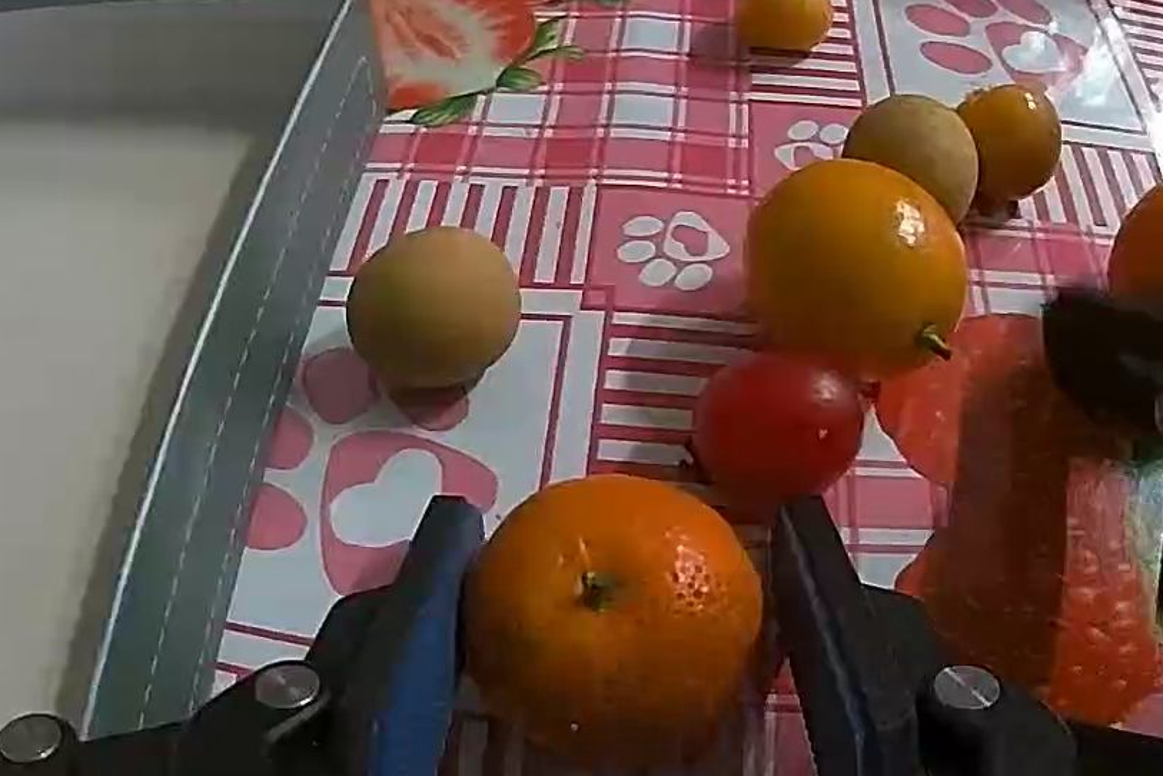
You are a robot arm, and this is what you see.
[request] Suppose the cherry tomato at pixel 781,431 is rotated so it points at the brown longan. Does it then point left or right in the camera's view?
[reply] left
[request] To shift a digital zoom from framing the brown longan to framing the mandarin at pixel 612,613, which horizontal direction must the view pan in the image, right or left?
[reply] right
[request] With image rows numbered from the top starting at zero, is the row number of the mandarin at pixel 612,613 smaller than that of the brown longan?
[reply] no
